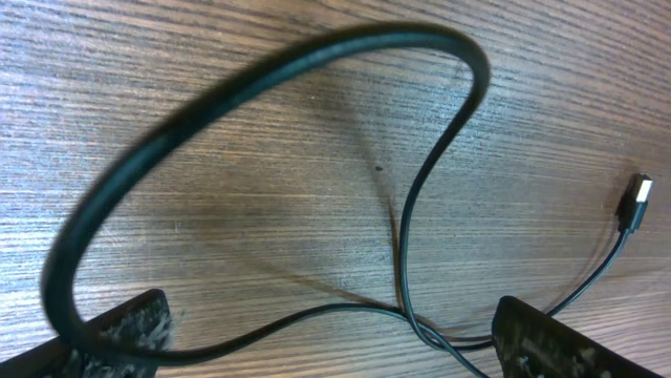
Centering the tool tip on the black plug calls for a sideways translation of 16.7 cm right.
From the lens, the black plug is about 18.9 cm away.
